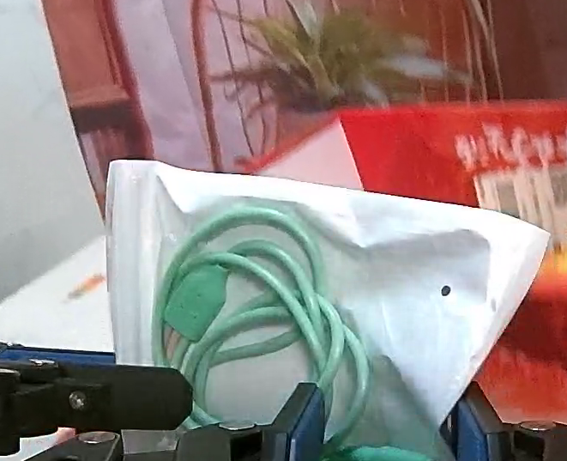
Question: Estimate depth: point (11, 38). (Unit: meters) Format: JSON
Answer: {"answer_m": 1.174}

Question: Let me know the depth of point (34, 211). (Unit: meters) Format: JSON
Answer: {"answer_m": 1.284}

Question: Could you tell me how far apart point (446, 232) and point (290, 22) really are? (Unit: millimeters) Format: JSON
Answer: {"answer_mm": 661}

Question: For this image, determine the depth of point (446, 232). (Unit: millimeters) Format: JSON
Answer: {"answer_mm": 145}

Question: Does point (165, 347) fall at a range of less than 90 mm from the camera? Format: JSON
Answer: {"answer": false}

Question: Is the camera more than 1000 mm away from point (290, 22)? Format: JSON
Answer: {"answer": false}

